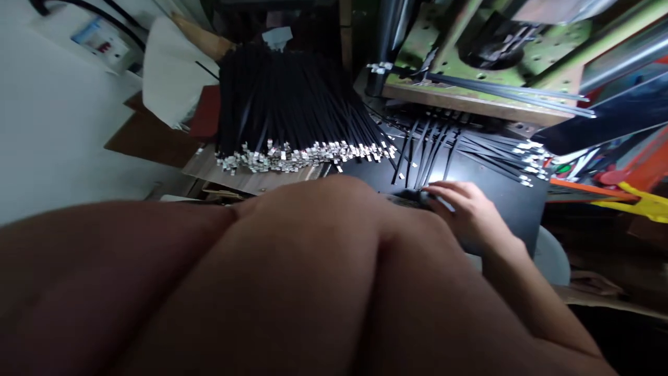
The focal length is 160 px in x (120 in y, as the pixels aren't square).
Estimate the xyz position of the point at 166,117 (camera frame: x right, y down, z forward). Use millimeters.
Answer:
(-592, -305, 552)

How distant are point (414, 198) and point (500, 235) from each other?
0.139 meters

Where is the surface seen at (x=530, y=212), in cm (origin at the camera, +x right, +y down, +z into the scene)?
(36.2, 6.7, 30.9)

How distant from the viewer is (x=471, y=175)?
33.2 centimetres

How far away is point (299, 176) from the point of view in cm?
33.9

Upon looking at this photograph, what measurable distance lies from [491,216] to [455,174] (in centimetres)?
15.6

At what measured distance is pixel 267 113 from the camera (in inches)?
10.79

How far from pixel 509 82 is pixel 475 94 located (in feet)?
0.178

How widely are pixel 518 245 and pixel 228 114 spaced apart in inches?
21.07

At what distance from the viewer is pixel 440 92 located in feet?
0.770

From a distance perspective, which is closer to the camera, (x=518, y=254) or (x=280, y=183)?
(x=518, y=254)

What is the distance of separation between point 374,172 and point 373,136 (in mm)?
99

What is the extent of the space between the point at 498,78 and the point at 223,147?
46.7 cm

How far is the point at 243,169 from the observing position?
1.145ft

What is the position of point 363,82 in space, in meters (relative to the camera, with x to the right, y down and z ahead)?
(0.056, -0.334, 0.395)

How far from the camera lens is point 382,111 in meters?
0.372

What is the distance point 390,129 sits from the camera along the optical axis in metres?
0.363

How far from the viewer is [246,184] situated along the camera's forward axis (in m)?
0.342

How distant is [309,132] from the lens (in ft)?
0.919
